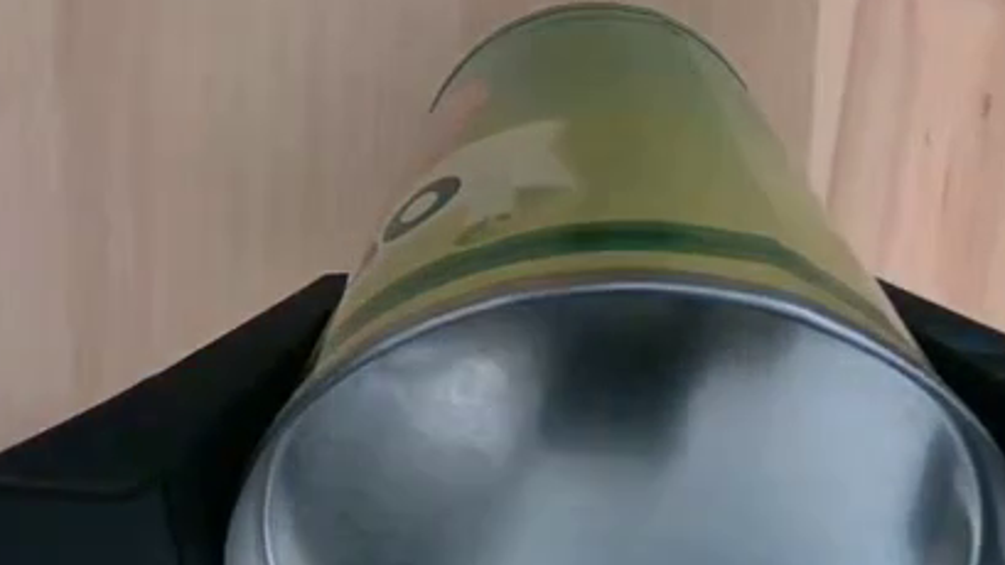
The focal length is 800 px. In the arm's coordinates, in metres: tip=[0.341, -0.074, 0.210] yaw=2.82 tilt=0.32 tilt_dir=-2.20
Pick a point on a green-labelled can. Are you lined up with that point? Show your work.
Green-labelled can: at (610, 310)
Going straight down, the gripper lands at: (601, 304)
Gap right in the image ≈ -0.008 m
Gap up in the image ≈ 0.010 m
Image right, in the arm's axes = (cos(yaw), sin(yaw)) = (cos(2.82), sin(2.82)) = (-0.949, 0.316)
Image up, in the arm's axes = (-sin(yaw), cos(yaw)) = (-0.316, -0.949)
Move = gap right × image right + gap up × image up = -0.008 × (-0.949, 0.316) + 0.010 × (-0.316, -0.949) = (0.004, -0.012) m
Goal = tip + move = (0.341, -0.074) + (0.004, -0.012) = (0.345, -0.086) m
Distance to move = √(0.004² + (-0.012)²) = 0.013 m
Lined up (within 0.02 m)? 0.013 < 0.02, so yes
